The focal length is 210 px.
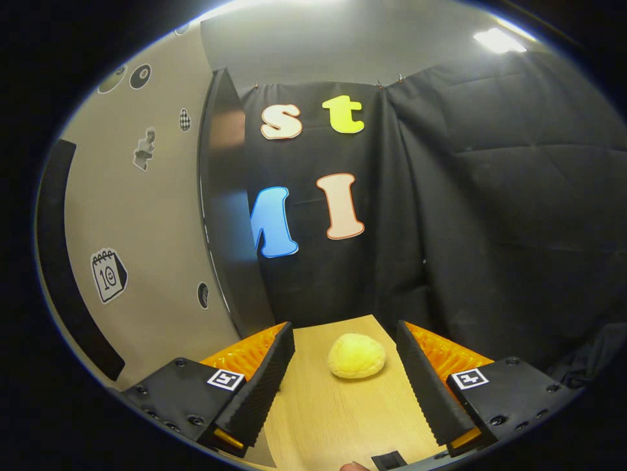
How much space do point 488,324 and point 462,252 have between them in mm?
324

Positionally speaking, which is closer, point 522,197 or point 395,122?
point 522,197

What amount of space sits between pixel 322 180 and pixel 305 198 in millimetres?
109

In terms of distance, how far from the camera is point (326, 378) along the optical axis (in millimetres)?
434

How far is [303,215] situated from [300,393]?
0.674 meters

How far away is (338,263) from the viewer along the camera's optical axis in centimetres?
81.4

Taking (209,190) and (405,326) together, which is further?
(209,190)

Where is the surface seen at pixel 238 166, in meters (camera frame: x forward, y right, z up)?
(0.550, -0.224, 0.223)

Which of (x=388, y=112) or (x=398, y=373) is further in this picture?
(x=388, y=112)

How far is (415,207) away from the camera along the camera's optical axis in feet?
2.451

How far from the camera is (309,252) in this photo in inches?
31.49

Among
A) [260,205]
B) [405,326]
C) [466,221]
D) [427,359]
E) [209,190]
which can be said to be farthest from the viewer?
[260,205]

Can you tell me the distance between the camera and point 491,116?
409mm

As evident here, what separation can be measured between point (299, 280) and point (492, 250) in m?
0.716

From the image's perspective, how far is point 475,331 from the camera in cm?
51.3

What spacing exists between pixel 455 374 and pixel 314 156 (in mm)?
874

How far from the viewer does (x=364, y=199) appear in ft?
2.695

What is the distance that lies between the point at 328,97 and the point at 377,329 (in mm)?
1173

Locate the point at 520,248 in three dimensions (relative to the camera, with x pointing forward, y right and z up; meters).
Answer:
(0.403, 0.628, -0.040)

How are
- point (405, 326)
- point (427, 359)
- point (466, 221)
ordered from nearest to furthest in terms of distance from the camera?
point (427, 359), point (405, 326), point (466, 221)

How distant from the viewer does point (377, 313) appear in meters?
0.830

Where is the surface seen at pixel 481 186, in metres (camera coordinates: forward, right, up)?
(0.506, 0.542, 0.191)

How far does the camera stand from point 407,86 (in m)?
0.689
